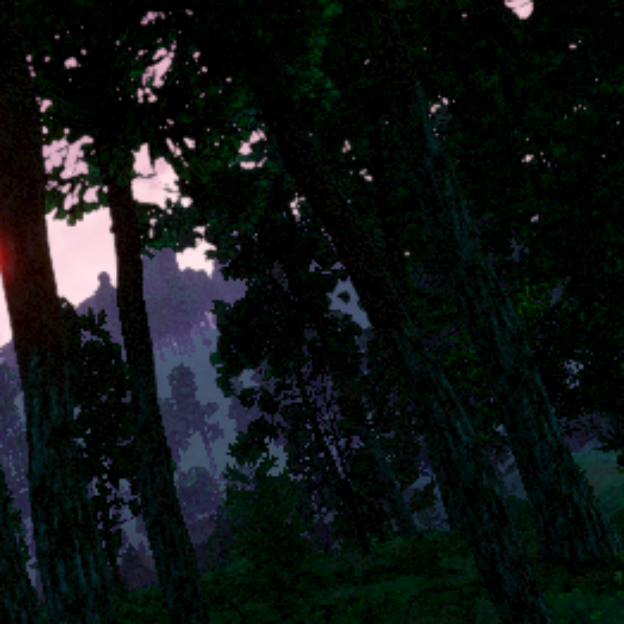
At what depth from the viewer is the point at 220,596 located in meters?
19.1

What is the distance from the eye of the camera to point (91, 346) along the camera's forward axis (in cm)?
4521

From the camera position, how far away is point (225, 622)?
17.2 metres

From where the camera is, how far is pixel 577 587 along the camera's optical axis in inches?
582

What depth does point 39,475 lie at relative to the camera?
20.7 feet

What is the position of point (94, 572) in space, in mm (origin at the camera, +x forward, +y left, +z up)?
(6352, 1893, -2223)

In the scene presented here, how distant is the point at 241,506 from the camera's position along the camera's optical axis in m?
67.0

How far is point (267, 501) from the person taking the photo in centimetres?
6504

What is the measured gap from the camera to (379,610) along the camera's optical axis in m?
15.5

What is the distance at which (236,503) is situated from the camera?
67.5 metres
